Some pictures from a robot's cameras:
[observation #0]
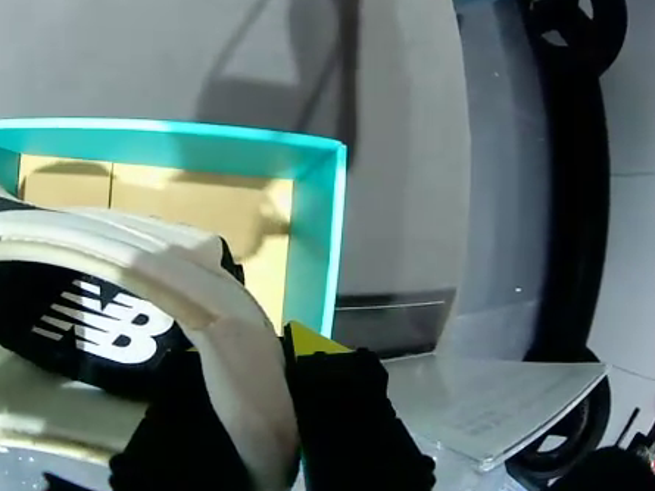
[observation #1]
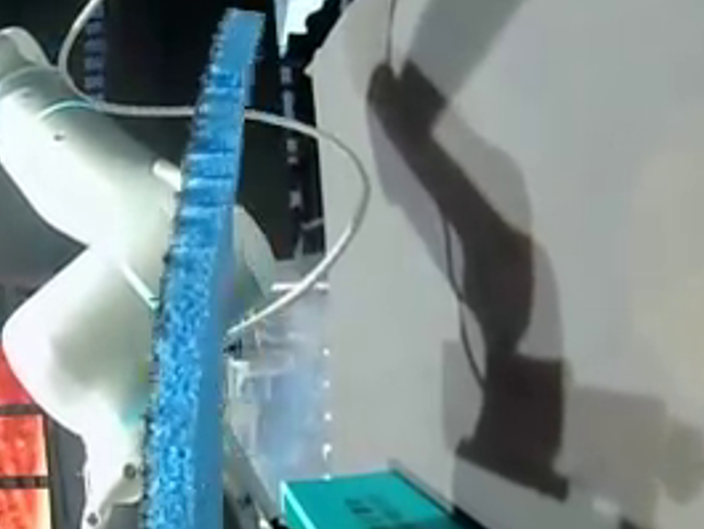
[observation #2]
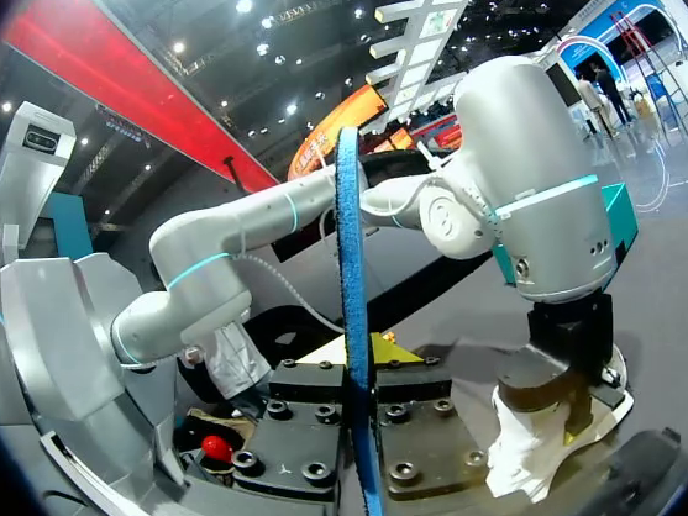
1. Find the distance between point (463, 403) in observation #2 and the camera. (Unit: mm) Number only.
410
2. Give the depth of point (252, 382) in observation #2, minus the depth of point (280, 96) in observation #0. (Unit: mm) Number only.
1010
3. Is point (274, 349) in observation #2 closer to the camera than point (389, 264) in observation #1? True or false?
false
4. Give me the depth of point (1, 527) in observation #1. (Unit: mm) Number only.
5287
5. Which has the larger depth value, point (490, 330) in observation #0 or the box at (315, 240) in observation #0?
point (490, 330) in observation #0
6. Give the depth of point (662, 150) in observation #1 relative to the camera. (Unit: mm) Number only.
285
